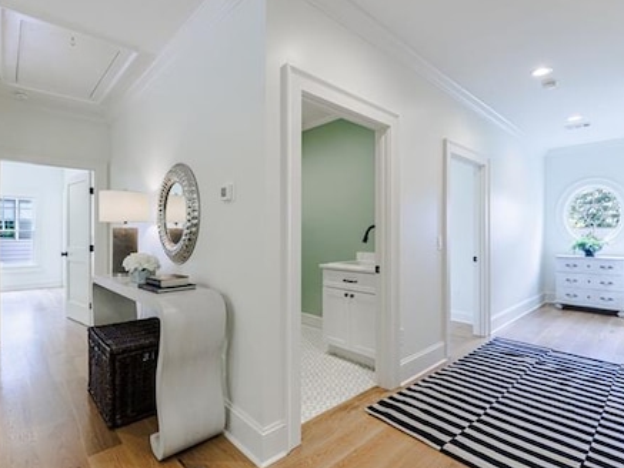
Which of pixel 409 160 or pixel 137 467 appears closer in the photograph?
pixel 137 467

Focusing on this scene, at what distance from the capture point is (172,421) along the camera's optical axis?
1909 millimetres

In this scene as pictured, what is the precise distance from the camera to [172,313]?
6.28ft

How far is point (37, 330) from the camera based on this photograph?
4.52 meters

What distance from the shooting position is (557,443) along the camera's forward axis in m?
1.98

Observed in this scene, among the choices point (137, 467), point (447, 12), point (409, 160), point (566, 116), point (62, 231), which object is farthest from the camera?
point (62, 231)

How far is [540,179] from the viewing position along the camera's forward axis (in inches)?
227

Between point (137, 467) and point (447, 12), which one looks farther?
point (447, 12)

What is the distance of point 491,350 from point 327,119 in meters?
3.22

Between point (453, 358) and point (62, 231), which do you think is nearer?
point (453, 358)

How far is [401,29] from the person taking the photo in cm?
253

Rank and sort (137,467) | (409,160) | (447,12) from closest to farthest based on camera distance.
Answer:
1. (137,467)
2. (447,12)
3. (409,160)

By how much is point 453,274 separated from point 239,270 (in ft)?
12.4

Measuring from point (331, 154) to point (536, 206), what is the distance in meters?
3.58

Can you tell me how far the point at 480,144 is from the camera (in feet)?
12.9

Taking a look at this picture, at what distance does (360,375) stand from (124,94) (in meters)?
3.70

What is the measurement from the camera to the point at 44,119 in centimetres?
423

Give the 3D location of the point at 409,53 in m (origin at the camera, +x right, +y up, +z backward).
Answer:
(0.78, 1.44, -2.80)

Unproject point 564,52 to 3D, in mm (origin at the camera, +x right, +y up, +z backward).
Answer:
(2046, 1472, -2794)

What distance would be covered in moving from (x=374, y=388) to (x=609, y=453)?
1.43 meters

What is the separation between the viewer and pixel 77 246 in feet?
15.9

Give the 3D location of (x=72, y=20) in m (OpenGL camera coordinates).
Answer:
(-1.66, 1.49, -2.53)

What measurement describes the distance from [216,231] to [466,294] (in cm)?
377
